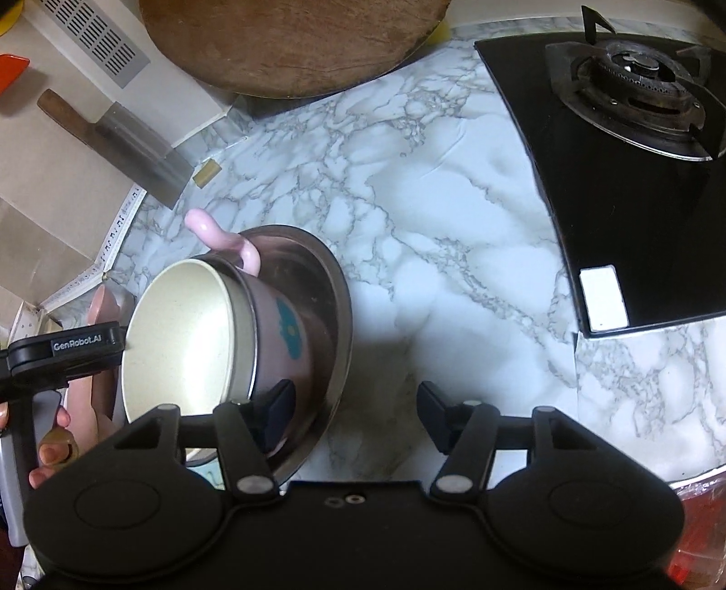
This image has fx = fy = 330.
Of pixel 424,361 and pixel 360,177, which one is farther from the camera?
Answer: Pixel 360,177
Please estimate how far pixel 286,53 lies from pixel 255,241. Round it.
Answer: Approx. 29 cm
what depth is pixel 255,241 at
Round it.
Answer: Approx. 23 cm
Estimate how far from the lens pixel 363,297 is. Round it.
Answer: Approx. 24 cm
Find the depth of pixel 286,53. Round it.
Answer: Approx. 33 cm
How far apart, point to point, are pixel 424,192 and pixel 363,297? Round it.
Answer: Approx. 10 cm
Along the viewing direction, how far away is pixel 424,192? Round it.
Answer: Approx. 26 cm
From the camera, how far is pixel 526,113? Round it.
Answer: Approx. 24 cm
